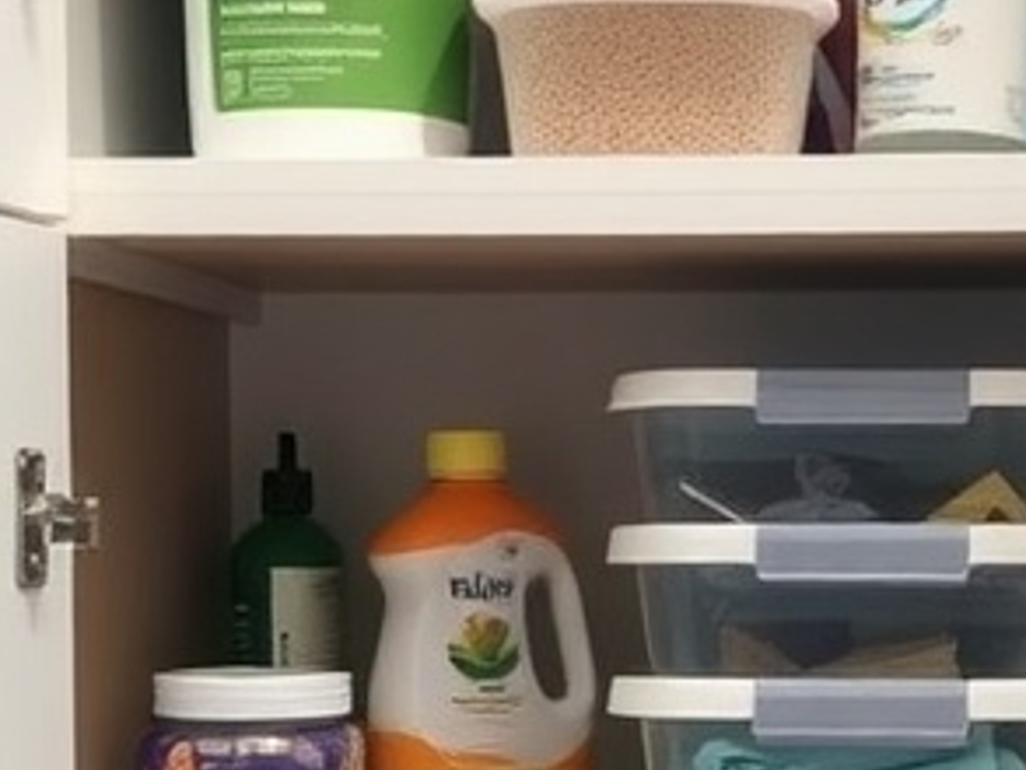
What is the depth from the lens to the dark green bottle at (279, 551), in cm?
176.8
